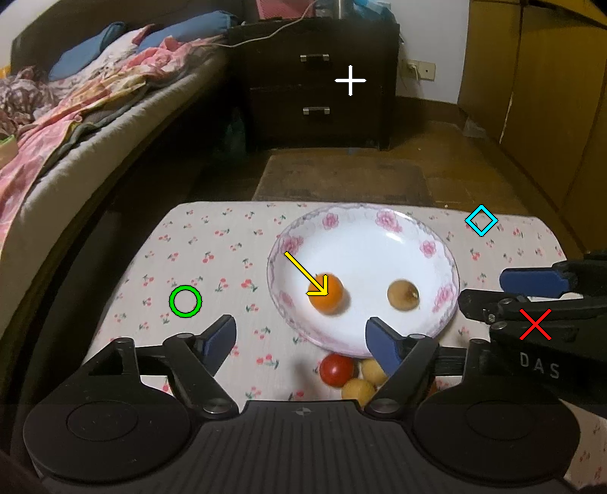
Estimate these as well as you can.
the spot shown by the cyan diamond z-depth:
32 cm.
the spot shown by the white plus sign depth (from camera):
81 cm.
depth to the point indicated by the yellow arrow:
25 cm.
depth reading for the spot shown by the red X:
8 cm.
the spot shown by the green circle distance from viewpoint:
28 cm.
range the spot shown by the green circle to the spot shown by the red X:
29 cm.
